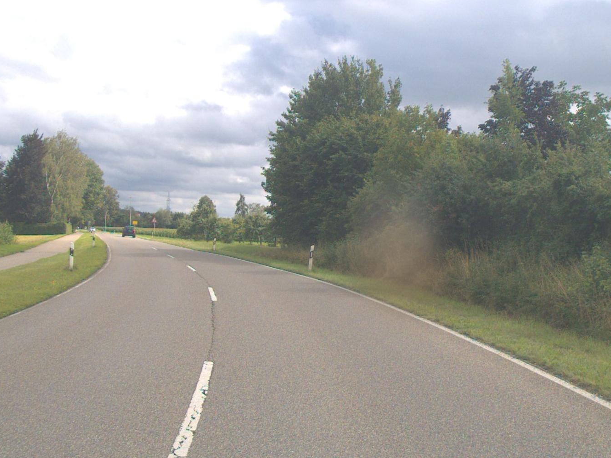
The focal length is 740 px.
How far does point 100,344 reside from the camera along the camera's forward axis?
10.4 m

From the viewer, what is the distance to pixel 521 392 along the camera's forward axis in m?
7.24

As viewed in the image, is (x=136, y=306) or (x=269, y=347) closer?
(x=269, y=347)

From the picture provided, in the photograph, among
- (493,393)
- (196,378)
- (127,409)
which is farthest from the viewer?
(196,378)

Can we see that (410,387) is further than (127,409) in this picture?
Yes

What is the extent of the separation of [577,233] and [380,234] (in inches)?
466

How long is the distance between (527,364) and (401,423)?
3.31 metres

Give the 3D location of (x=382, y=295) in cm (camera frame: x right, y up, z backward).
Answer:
(184, -150, -1753)

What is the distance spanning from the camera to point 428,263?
21.6m

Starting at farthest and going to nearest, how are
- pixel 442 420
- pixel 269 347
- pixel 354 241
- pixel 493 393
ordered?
1. pixel 354 241
2. pixel 269 347
3. pixel 493 393
4. pixel 442 420

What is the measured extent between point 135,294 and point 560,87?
94.9 ft

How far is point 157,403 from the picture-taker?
22.7ft

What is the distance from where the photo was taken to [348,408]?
6.62m

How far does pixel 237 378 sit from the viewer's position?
7.94m

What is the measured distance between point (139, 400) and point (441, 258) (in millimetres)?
14560

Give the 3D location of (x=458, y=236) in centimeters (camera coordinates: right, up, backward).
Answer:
(418, -20, -2007)

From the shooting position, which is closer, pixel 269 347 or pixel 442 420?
pixel 442 420

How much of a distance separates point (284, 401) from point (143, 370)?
7.66ft

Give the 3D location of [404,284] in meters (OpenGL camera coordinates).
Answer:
(3.00, -1.60, -22.27)

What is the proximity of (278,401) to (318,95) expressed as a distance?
37969 millimetres

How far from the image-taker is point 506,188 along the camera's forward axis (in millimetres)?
17904

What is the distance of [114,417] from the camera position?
20.7 ft

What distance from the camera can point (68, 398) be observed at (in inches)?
282
